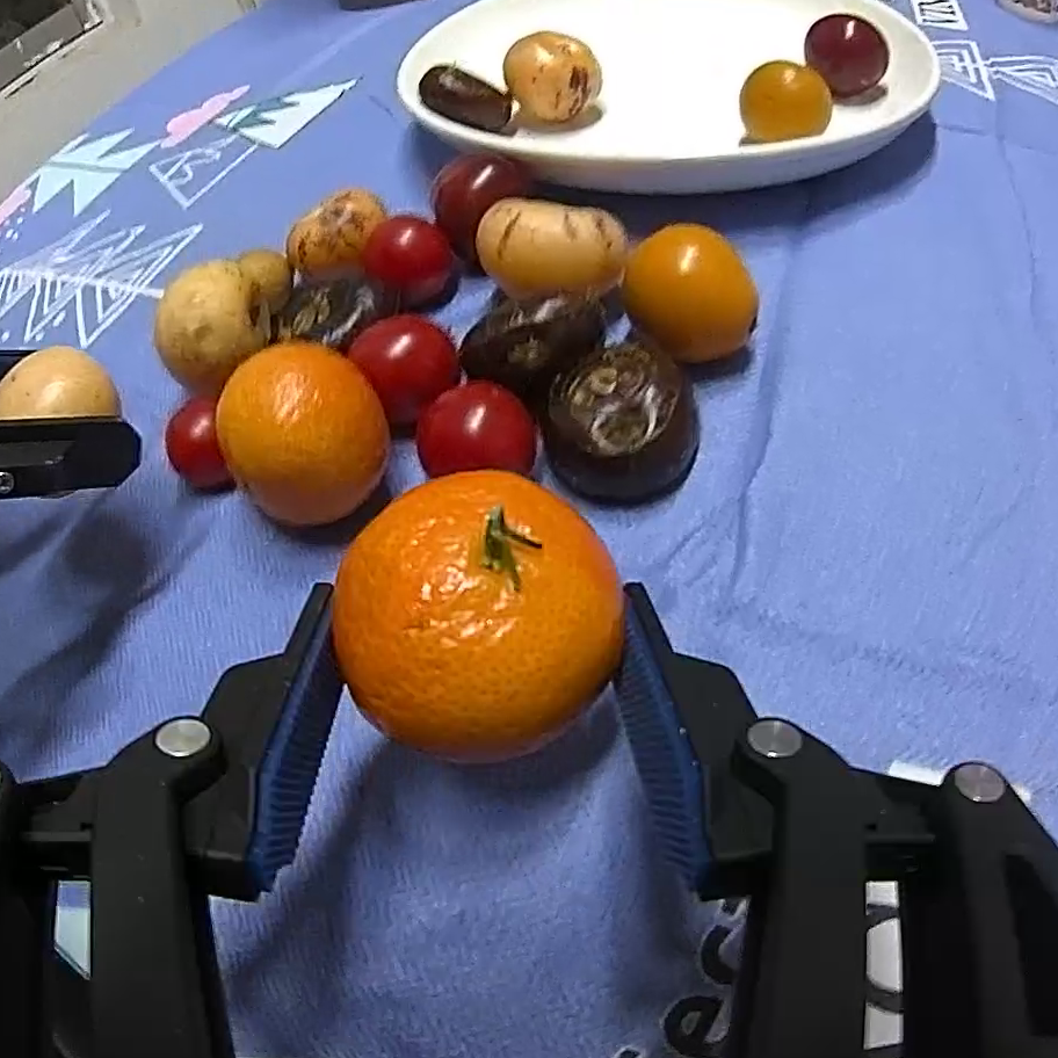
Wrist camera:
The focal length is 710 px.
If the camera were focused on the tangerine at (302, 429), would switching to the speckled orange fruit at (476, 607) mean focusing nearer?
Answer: Yes
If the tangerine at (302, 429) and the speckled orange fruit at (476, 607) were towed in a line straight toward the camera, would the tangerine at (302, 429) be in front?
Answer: No
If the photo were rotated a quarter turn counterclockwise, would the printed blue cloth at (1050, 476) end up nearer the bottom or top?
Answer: Top
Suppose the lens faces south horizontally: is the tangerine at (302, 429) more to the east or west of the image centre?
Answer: East
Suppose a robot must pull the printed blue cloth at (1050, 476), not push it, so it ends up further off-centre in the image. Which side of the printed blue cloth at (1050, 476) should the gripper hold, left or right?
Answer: Right
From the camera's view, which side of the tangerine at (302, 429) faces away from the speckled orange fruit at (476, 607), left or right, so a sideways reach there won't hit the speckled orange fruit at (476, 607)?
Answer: Left
